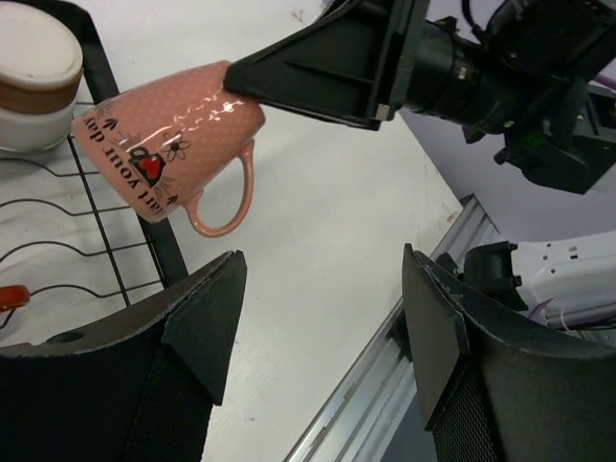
Only counting the approach direction, the rack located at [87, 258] is forward of the fingertip plane by 4.4 inches.
Counting only the direction the gripper points, the orange-red mug is ahead of the jaw tips by 3.3 inches.
In this image, the orange-red mug sits on the gripper's left.
The horizontal offset in the image from the tool tip to the rack is 7.7 inches to the left.
